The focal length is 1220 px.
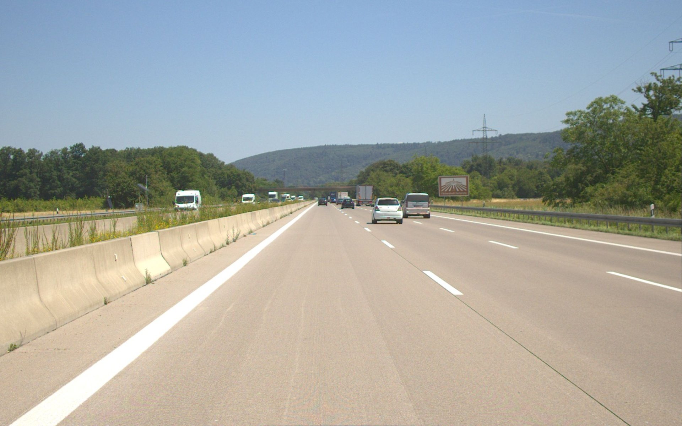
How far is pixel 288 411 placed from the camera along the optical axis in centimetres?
860

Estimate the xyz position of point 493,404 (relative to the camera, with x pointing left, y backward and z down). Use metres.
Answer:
(-1.13, -8.94, 1.43)

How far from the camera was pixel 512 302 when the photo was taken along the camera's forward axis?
17477 millimetres

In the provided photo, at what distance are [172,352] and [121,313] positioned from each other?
4137 millimetres

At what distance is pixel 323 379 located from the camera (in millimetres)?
10089

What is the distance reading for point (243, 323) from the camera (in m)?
14.5

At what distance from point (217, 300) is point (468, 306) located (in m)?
3.64

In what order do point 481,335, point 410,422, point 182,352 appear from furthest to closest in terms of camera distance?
point 481,335 > point 182,352 > point 410,422

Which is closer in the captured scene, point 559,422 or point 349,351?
point 559,422

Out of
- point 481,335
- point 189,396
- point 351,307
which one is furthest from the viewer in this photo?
point 351,307

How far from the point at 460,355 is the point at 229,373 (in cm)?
248

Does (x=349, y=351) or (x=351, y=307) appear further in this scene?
(x=351, y=307)

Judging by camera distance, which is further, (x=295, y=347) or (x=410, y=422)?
(x=295, y=347)

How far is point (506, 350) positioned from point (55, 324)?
4.97m

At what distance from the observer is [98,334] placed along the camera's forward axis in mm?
13176

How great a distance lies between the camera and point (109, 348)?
12.0m

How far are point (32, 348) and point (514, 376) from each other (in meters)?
4.76

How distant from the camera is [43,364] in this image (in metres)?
10.9

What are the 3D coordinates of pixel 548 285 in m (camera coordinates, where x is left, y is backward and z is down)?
(-3.58, -20.74, 1.31)

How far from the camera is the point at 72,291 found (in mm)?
15019

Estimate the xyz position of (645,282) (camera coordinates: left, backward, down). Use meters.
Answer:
(-5.45, -21.59, 1.30)

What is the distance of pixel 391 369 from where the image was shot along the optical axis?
1077 centimetres

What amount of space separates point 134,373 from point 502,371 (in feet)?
10.4
